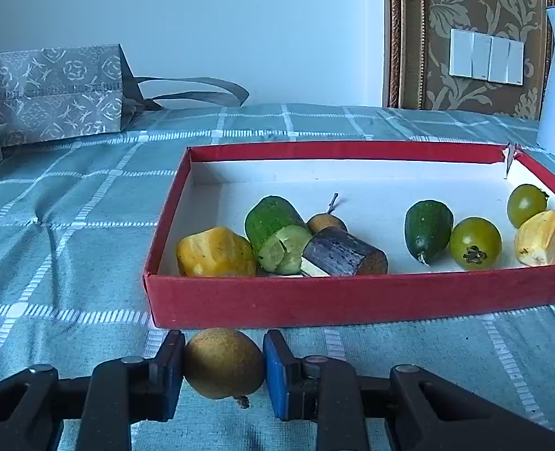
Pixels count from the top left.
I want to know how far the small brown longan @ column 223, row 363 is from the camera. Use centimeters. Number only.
12.9
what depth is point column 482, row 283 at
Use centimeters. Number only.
19.6
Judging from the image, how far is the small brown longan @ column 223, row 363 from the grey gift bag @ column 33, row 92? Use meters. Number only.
0.498
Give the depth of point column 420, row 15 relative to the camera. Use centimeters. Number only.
64.6
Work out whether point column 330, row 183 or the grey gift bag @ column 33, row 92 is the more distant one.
grey gift bag @ column 33, row 92
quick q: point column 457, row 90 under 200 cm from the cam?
Yep
